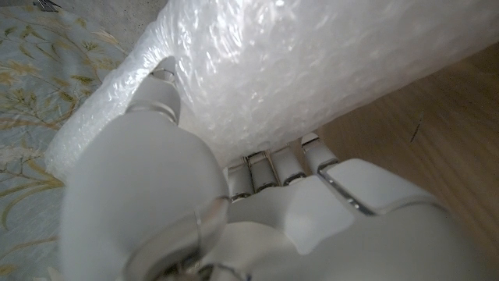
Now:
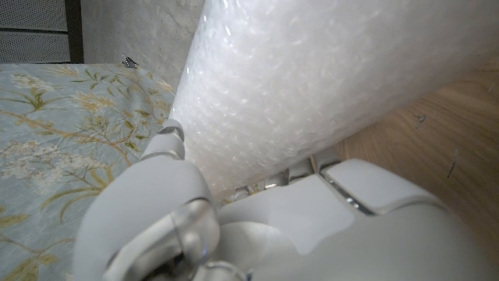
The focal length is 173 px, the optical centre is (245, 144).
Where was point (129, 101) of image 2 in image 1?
[59, 65]
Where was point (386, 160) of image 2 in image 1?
[355, 120]
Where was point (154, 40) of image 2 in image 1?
out of view
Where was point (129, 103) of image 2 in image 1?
[60, 67]
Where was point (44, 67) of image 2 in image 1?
out of view
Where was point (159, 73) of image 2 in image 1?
[94, 18]
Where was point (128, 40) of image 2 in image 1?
out of view
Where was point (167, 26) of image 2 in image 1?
out of view
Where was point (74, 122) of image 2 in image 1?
out of view
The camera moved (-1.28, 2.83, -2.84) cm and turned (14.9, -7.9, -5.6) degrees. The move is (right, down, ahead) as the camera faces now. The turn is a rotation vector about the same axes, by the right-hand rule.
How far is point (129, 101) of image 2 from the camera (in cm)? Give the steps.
Same point in image 1: (59, 65)
Lens distortion: small, but non-square pixels can throw off triangulation
Depth ≈ 62.1 cm
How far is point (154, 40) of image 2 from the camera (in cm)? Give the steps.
Same point in image 1: out of view, so can't triangulate
Depth ≈ 98.1 cm
